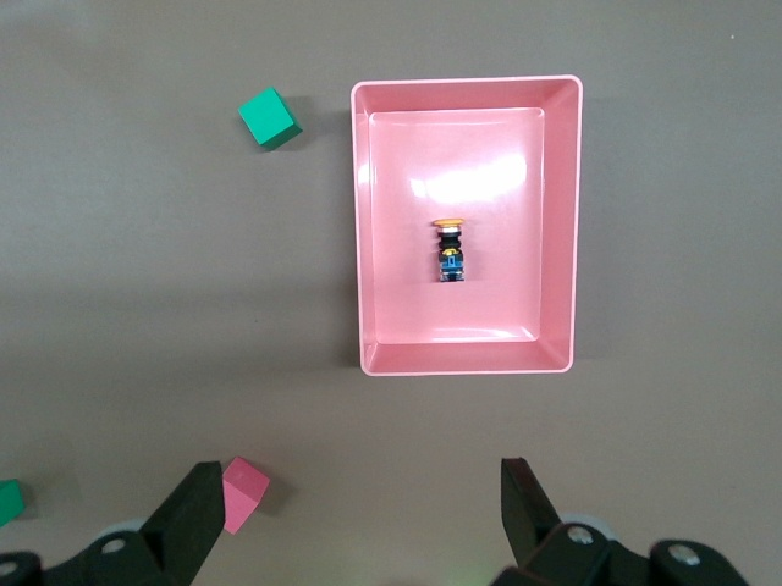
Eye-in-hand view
what move, relative to the hand itself, reaches the button at [451, 252]
No need to be exact. Answer: Seen from the gripper's frame, the fingertips reach the button at [451, 252] by moving 85 mm to the right, 63 mm up and 423 mm forward.
